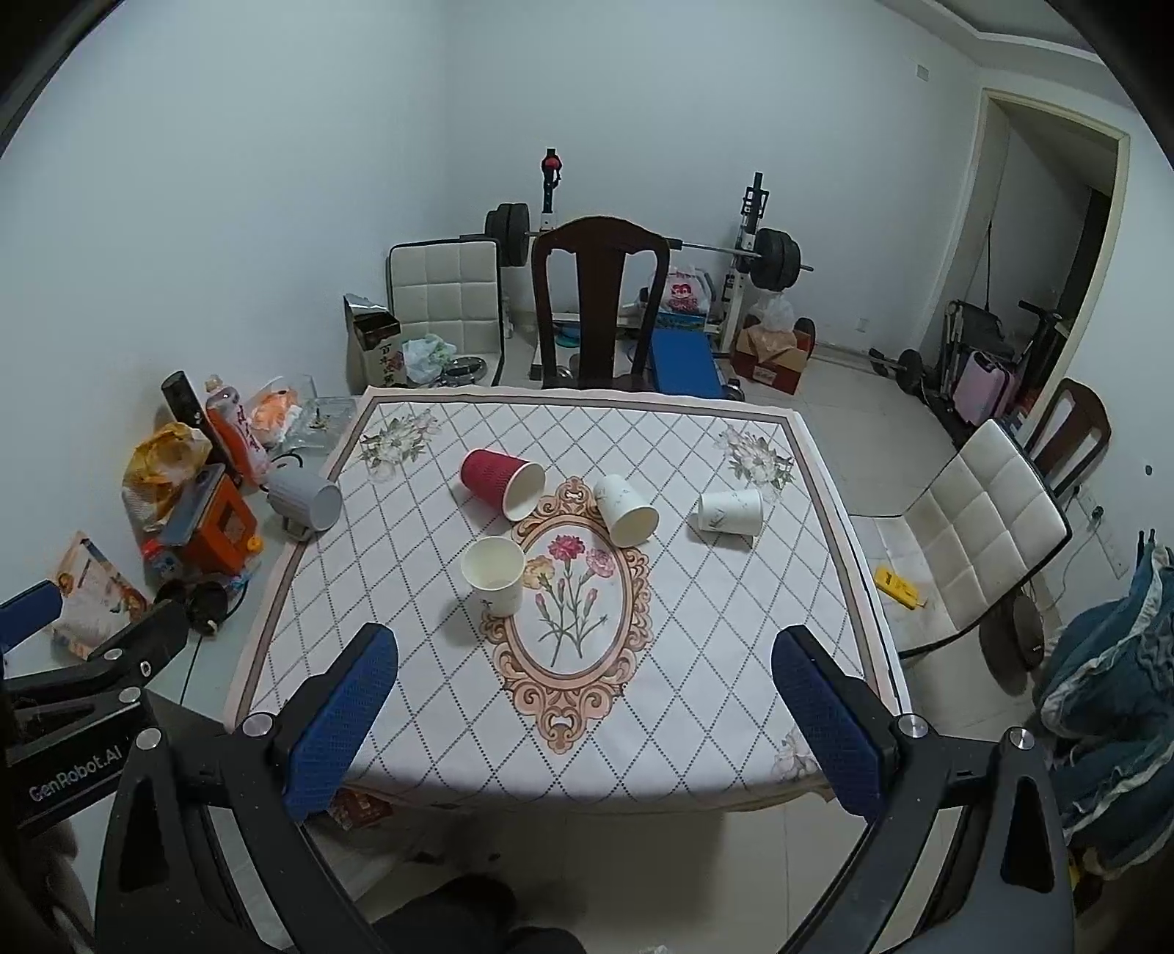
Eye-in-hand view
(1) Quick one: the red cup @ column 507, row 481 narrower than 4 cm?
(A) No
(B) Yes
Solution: A
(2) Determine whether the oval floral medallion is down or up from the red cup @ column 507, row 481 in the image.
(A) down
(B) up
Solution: A
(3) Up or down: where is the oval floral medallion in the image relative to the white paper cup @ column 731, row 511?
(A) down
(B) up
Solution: A
